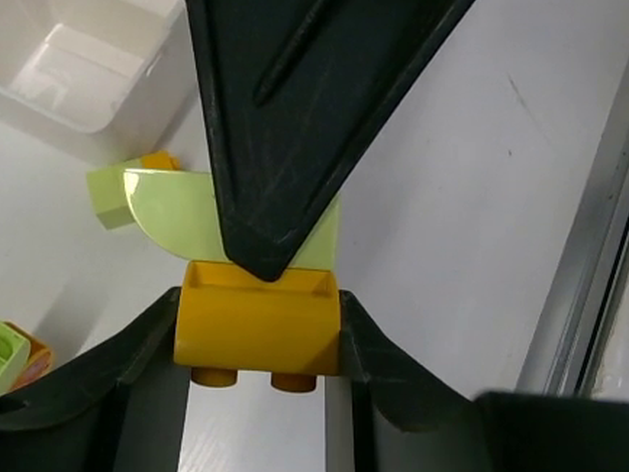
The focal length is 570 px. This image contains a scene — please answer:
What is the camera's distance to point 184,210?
0.121 metres

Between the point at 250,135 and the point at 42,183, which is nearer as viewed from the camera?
the point at 250,135

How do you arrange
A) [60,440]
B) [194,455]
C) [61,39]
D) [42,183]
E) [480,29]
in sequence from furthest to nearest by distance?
1. [480,29]
2. [61,39]
3. [42,183]
4. [194,455]
5. [60,440]

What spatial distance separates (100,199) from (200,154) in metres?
0.084

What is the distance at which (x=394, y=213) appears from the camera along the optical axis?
415 mm

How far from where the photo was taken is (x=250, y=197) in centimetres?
11.6

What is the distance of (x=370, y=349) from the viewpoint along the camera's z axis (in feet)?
0.338

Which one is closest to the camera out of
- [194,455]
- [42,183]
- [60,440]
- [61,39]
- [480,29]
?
[60,440]

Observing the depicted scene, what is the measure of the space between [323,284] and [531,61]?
416mm

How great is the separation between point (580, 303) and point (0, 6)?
17.81 inches

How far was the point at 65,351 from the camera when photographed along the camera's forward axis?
0.360 meters

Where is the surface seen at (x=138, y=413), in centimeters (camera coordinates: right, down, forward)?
(-2.8, 2.8, 8.8)

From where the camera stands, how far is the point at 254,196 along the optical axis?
0.379 feet

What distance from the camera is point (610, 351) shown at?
38.9 cm

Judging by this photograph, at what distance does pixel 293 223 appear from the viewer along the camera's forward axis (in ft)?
0.382

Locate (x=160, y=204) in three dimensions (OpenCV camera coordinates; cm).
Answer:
(-3.3, -0.7, 12.1)

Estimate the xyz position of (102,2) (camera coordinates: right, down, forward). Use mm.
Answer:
(-148, -164, 388)

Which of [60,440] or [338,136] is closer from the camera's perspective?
[60,440]

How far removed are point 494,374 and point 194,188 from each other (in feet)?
1.034

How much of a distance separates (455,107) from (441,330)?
0.576ft

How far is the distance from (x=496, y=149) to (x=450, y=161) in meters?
0.038

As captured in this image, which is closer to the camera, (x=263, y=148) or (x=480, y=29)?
(x=263, y=148)

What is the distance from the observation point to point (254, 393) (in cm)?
36.3
